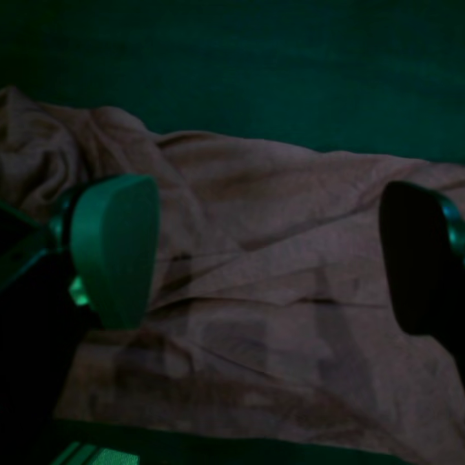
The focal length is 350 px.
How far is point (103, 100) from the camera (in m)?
0.235
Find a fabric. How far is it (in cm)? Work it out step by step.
Pixel: (271, 354)
Edges: (170, 430), (215, 134)
Span in pixels = √((215 − 170)² + (430 − 134)²) = 299 px
Actual span ≈ 19.3 cm
Depth = focal length × actual span ÷ span in pixels = 350 × 19.3 ÷ 299 = 22.6 cm
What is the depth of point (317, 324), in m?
0.227
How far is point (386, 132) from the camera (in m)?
0.233
